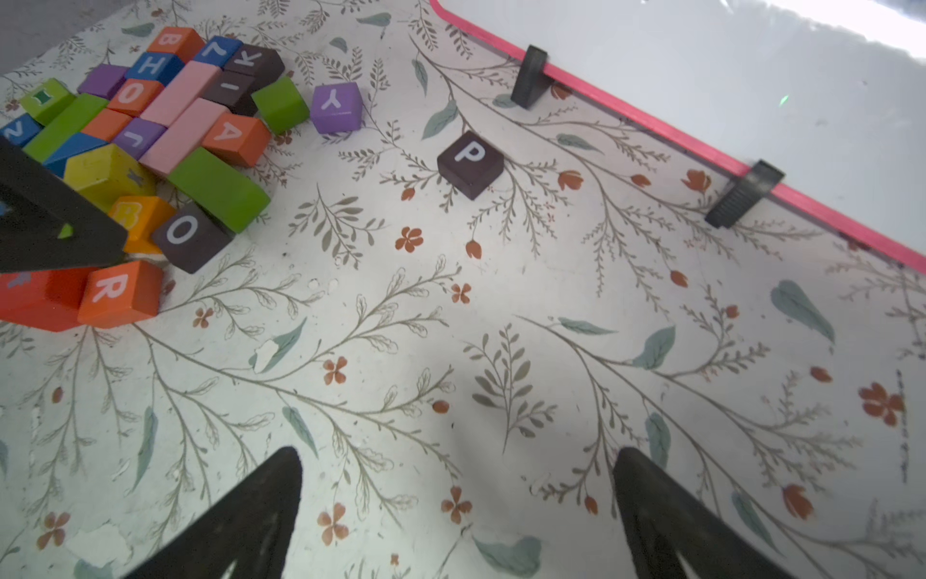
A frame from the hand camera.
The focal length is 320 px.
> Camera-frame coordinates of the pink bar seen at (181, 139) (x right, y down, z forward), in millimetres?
(-190, -93, 222)
